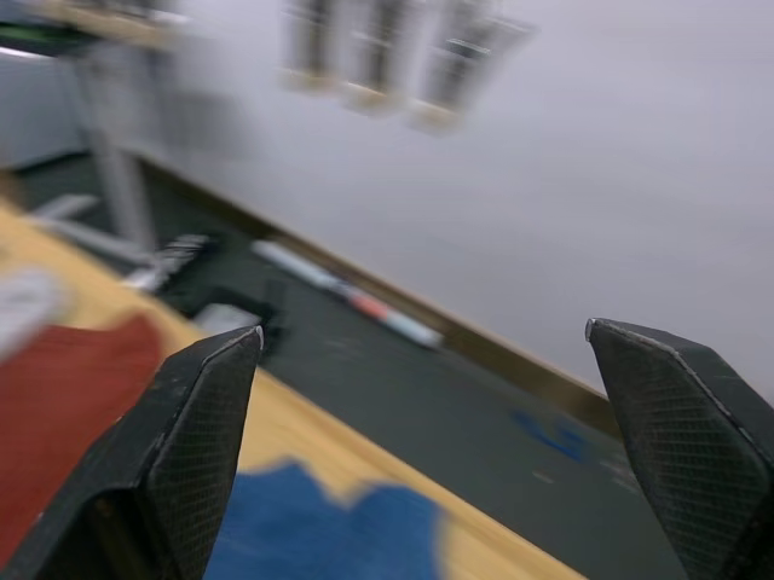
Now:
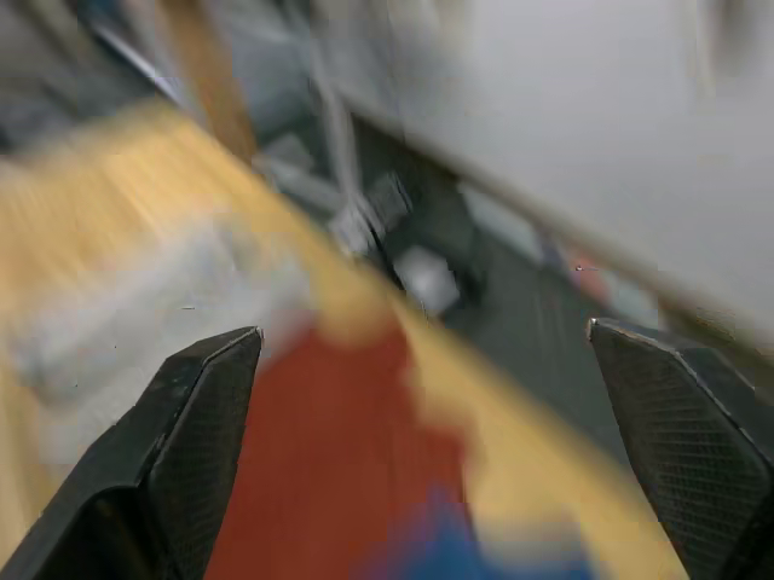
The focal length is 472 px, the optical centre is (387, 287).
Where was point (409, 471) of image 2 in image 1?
hidden
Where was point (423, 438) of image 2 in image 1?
hidden
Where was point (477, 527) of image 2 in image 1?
hidden
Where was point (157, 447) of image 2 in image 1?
on the gripper
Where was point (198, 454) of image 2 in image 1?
on the gripper
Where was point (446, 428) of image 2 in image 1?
hidden
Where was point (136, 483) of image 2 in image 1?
on the gripper
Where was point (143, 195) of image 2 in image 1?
out of view
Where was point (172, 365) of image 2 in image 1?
on the gripper
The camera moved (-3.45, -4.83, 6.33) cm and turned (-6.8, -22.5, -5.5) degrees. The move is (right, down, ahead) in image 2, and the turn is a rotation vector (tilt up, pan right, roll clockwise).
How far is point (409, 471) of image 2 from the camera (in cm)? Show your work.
Match in image 1: hidden, so can't triangulate
Depth ≈ 25.4 cm
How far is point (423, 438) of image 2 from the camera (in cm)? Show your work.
Match in image 1: hidden, so can't triangulate
Depth ≈ 26.7 cm
